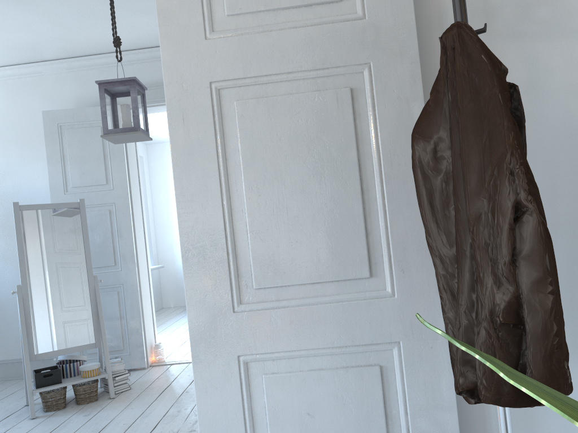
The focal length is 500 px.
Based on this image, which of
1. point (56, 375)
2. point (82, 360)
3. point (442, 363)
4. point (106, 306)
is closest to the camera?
point (442, 363)

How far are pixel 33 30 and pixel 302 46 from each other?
338cm

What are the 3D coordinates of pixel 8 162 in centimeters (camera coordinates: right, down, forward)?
(-257, -58, 457)

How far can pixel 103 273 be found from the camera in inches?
172

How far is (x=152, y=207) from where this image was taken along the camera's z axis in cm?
851

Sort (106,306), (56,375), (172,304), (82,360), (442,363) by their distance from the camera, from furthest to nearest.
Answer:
1. (172,304)
2. (106,306)
3. (82,360)
4. (56,375)
5. (442,363)

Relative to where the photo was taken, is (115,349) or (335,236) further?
(115,349)

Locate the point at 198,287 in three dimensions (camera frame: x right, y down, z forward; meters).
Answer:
(-0.24, 0.16, 1.31)

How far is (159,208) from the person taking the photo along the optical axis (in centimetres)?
853

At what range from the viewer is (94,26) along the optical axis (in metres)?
3.88

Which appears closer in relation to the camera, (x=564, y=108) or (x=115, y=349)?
(x=564, y=108)

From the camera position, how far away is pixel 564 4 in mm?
1337

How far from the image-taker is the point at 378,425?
1.28 metres

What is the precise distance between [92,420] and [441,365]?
269 centimetres

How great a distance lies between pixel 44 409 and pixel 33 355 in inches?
15.0

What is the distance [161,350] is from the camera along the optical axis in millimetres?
4569

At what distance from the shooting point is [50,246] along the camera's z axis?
3693 millimetres

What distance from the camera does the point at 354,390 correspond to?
1.28 meters

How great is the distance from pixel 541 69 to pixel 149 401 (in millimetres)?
3169

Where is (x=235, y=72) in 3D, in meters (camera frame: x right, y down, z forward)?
(-0.14, -0.40, 1.30)

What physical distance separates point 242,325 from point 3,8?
3.33m

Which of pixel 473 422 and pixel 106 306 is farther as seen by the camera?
pixel 106 306

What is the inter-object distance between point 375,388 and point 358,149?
0.61m
